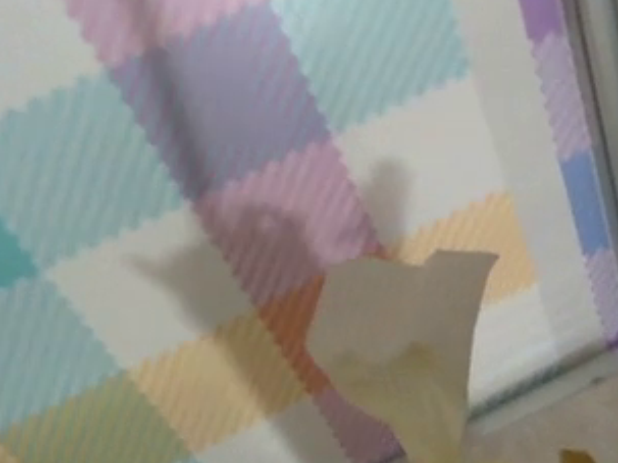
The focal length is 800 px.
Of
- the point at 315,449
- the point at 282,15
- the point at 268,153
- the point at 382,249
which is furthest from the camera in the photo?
the point at 315,449

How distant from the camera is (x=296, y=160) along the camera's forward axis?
46.2 centimetres

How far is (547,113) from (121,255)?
10.48 inches

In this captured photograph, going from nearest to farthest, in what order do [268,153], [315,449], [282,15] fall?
[282,15]
[268,153]
[315,449]

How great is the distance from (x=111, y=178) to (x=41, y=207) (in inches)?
1.51

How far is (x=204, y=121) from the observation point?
439 millimetres

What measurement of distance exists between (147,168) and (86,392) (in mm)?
158

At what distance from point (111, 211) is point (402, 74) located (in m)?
0.176

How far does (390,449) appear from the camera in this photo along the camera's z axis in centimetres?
60.5

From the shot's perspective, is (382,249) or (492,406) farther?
(492,406)

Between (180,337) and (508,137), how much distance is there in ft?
0.777

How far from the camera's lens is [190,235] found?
1.556 ft

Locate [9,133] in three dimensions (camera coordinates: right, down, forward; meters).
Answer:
(-0.147, -0.049, 0.422)

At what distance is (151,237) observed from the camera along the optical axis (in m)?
0.470

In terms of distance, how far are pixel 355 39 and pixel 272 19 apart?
1.83 inches

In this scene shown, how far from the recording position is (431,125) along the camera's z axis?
469 mm

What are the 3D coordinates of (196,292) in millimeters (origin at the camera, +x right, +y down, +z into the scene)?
(-65, 36, 496)

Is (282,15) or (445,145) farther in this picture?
(445,145)

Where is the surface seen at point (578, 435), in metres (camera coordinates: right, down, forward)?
(0.187, 0.143, 0.540)

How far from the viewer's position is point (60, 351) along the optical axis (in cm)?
49.7

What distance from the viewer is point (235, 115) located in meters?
0.440

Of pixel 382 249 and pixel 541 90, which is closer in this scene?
pixel 541 90

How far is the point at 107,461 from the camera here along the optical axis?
0.550m
